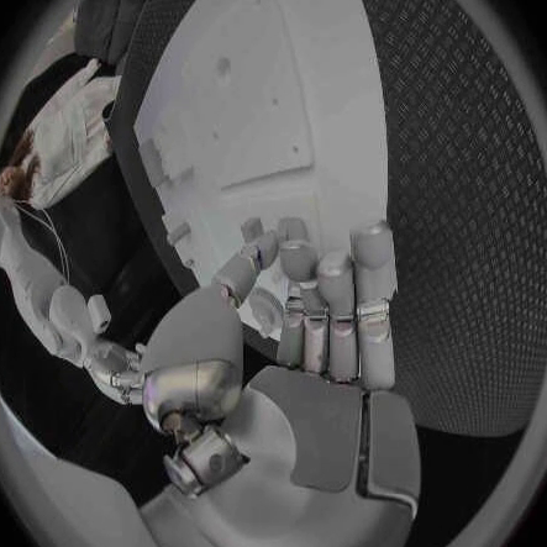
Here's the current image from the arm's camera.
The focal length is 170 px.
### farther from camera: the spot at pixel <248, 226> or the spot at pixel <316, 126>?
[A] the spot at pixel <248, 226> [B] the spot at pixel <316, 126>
[A] the spot at pixel <248, 226>

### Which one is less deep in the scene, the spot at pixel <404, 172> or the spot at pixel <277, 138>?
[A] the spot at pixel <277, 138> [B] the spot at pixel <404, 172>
[B] the spot at pixel <404, 172>

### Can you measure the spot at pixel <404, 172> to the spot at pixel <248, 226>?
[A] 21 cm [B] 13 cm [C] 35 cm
[B] 13 cm

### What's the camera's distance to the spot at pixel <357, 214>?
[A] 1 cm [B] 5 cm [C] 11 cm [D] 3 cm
[C] 11 cm

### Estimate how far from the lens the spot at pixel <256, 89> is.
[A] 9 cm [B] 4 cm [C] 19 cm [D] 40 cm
[A] 9 cm

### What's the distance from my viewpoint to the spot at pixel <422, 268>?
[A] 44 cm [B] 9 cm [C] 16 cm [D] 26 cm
[B] 9 cm

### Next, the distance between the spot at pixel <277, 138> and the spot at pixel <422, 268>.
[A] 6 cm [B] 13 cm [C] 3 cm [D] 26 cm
[B] 13 cm

